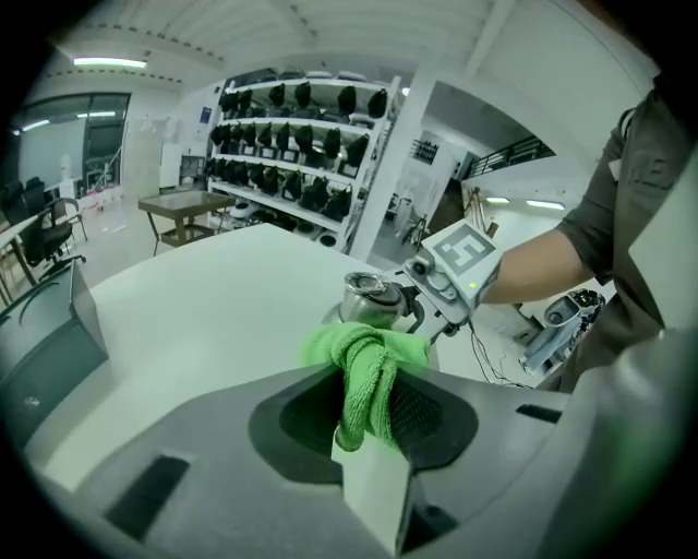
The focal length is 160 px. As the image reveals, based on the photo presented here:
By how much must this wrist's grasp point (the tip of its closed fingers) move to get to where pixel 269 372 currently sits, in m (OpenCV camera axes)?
(-0.111, 0.060, 0.062)

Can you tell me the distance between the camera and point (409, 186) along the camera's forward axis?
5874 mm

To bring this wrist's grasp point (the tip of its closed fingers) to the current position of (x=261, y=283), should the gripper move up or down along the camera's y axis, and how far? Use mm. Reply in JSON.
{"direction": "up", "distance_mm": 46}

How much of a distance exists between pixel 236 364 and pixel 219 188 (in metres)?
2.391

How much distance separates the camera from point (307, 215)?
1.479m

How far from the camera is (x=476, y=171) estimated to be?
4532 millimetres

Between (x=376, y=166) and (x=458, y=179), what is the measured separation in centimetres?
642.5

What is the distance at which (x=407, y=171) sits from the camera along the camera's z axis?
18.767 feet

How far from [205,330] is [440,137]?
8372 mm

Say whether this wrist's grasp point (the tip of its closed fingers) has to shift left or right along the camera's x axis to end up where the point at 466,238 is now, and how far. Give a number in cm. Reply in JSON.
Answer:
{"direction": "right", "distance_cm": 11.8}

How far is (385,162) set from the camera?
1.508 meters

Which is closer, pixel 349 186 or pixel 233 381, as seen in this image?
pixel 233 381

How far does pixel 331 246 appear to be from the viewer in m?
1.650

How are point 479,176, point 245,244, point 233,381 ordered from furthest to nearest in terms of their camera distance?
point 479,176
point 245,244
point 233,381

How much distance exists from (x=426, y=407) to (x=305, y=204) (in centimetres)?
178.6

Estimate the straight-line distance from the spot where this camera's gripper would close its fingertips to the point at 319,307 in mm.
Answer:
203

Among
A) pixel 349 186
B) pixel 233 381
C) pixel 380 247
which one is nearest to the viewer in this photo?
pixel 233 381

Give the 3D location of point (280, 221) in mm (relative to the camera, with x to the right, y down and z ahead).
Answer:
(-895, -711, 1840)

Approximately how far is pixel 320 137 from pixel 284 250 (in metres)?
1.595

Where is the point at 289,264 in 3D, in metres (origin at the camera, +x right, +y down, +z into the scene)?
(-0.157, -0.036, 0.381)

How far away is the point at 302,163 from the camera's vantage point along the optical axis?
1397 millimetres

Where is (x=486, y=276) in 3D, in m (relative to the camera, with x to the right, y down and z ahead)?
(0.130, -0.003, 0.136)

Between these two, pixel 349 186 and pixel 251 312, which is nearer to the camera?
pixel 251 312

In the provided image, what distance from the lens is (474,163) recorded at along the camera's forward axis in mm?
4737

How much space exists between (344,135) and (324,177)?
1.398ft

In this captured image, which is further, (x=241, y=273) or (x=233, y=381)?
(x=241, y=273)

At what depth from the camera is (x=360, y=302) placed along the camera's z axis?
13.8 centimetres
